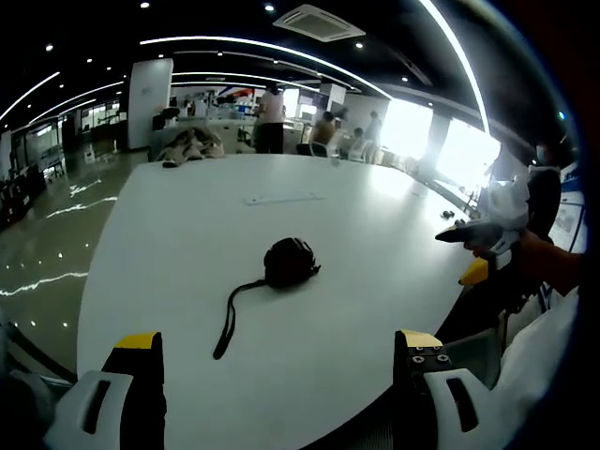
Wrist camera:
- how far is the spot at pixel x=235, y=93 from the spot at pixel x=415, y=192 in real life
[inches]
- About 252.2 inches, straight-line.
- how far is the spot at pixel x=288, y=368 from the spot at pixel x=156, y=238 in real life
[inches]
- About 15.5 inches, straight-line.
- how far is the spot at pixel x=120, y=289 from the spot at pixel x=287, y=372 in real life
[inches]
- About 13.0 inches, straight-line.
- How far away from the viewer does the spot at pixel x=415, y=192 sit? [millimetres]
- It's roughly 1212 millimetres from the lens.
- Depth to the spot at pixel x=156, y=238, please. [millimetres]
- It's roughly 395 millimetres from the lens.
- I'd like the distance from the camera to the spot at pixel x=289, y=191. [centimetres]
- The depth is 71.6 centimetres.
